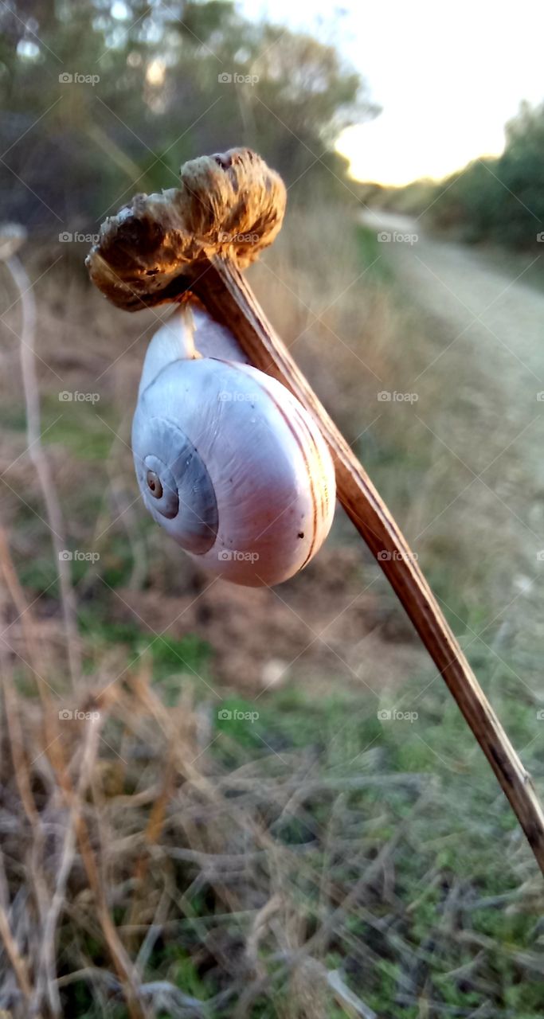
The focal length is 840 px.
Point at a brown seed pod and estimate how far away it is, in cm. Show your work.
Position in the image: (187, 228)
Opposite edges: (95, 283), (277, 175)
Apparent size = √((277 - 95)² + (283 - 175)²) = 212 px
Physical size ≈ 1.3 cm
Distance = focal length × physical size / apparent size = 840 × 1.3 / 212 = 5.2 cm
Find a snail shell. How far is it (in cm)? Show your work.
Position in the image: (228, 458)
Opposite edges: (163, 325), (287, 578)
Apparent size = √((287 - 163)² + (578 - 325)²) = 282 px
Physical size ≈ 1.8 cm
Distance = focal length × physical size / apparent size = 840 × 1.8 / 282 = 5.4 cm
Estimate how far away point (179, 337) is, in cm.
5.7
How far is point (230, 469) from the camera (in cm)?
5.2
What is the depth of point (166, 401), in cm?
5.4
